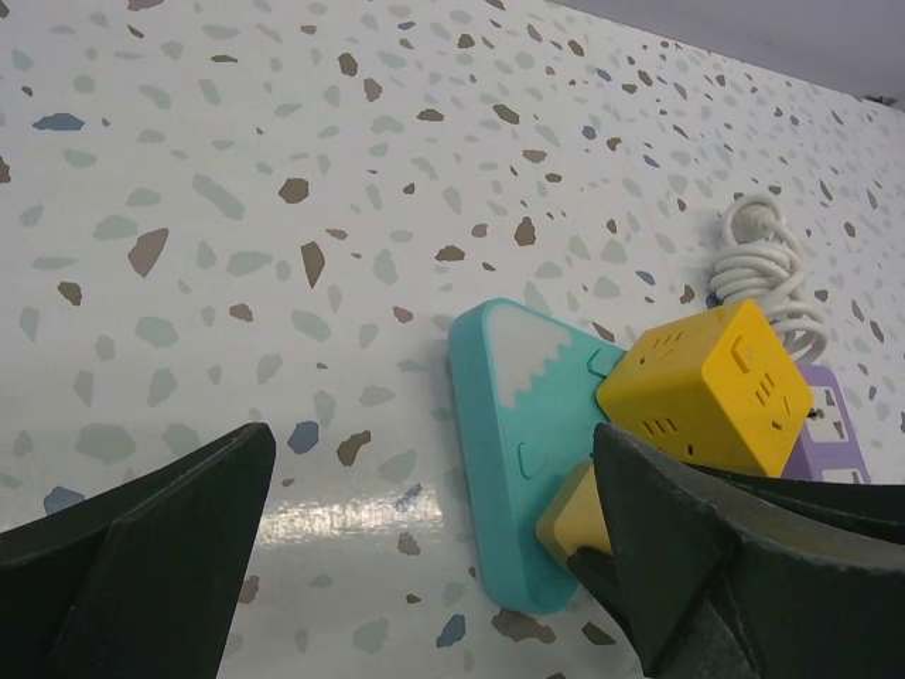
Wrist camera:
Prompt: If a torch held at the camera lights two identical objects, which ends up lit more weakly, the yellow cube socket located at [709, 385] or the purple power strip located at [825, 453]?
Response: the purple power strip

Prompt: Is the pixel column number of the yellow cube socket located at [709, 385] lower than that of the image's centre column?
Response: no

